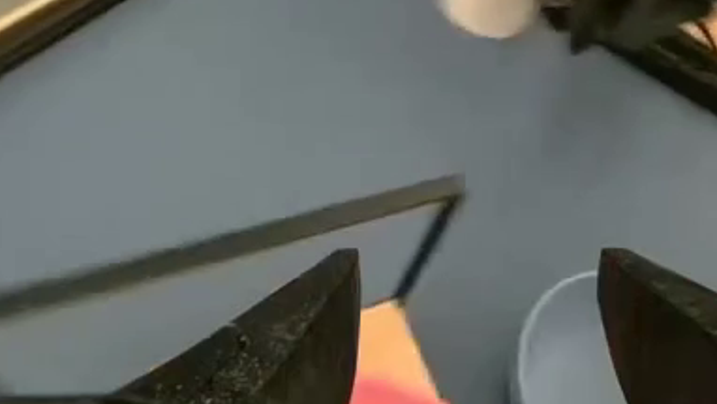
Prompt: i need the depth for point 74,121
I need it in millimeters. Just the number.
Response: 475

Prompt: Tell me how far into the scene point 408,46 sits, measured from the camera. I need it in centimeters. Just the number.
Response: 60.0

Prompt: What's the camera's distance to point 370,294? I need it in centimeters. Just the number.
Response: 44.6

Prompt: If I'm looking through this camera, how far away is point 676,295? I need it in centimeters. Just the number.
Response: 8.0

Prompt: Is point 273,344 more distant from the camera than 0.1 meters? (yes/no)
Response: No.

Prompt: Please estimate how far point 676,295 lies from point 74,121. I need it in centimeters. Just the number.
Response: 47.6

